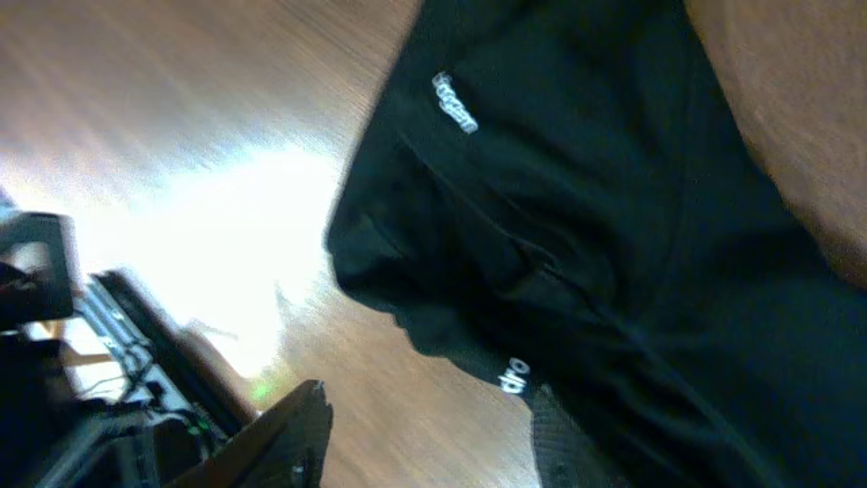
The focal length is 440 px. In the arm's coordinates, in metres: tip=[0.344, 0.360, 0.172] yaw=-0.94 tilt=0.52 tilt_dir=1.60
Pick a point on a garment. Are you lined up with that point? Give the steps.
Garment: pixel (571, 236)
Where the gripper would land: (557, 269)
Error right in the image: about 0.005 m
Error up in the image: about 0.017 m
Image right, in the arm's axes = (cos(yaw), sin(yaw)) = (cos(-0.94), sin(-0.94)) = (0.590, -0.808)
Image up, in the arm's axes = (-sin(yaw), cos(yaw)) = (0.808, 0.590)
Move = error right * image right + error up * image up = 0.005 * (0.590, -0.808) + 0.017 * (0.808, 0.590) = (0.017, 0.006) m
Target = tip + move = (0.344, 0.360) + (0.017, 0.006) = (0.361, 0.366) m
Distance to move = sqrt(0.017^2 + 0.006^2) = 0.018 m
Lined up (within 0.02 m)? 0.018 < 0.02, so yes
